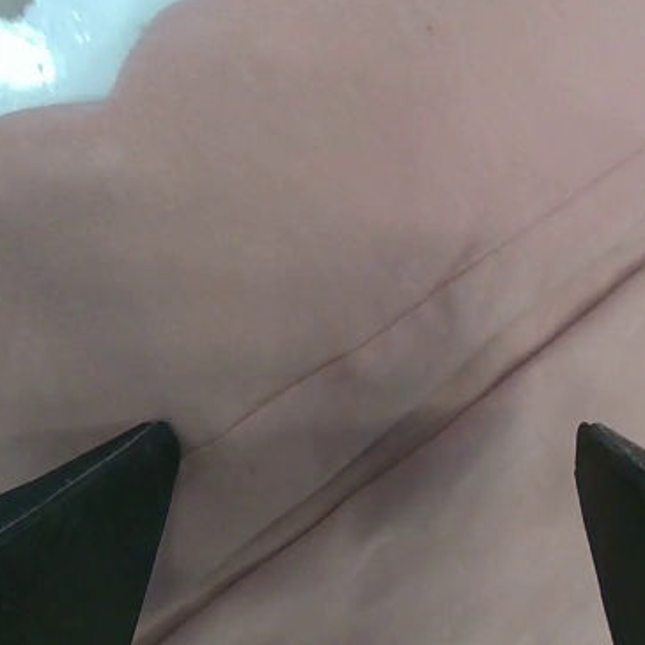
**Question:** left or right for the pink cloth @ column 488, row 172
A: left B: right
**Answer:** B

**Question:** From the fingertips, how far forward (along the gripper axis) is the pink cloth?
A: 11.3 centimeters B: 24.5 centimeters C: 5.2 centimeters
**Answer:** C

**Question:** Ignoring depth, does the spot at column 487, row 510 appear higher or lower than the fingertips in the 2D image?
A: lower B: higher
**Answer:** A

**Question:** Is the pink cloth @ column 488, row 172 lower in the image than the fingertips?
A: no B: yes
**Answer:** A

